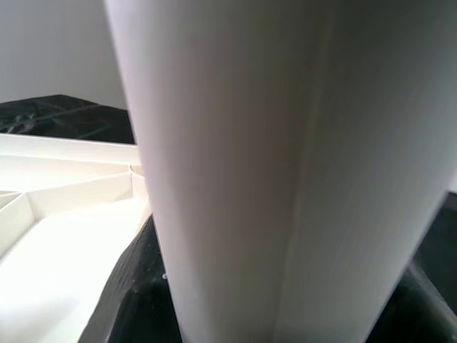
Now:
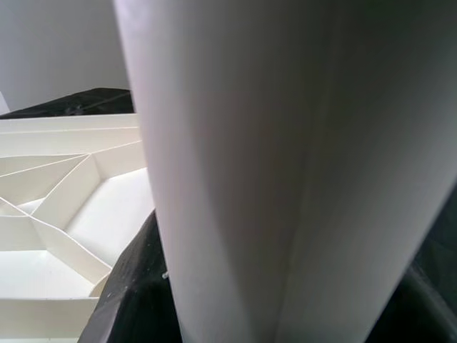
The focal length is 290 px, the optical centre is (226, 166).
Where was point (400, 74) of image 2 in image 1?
out of view
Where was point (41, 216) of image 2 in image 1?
out of view
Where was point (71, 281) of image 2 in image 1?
out of view
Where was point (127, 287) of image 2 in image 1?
on the gripper
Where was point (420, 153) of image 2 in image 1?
out of view
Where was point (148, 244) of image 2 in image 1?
on the gripper
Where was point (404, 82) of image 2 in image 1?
out of view
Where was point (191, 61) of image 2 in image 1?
out of view
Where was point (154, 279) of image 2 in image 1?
on the gripper
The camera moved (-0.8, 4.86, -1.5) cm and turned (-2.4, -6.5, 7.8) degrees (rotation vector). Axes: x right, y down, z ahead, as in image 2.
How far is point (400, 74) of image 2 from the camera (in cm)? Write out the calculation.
Same point in image 1: out of view, so can't triangulate
Depth ≈ 4.0 cm
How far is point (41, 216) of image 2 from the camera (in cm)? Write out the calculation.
Same point in image 1: out of view, so can't triangulate
Depth ≈ 24.3 cm
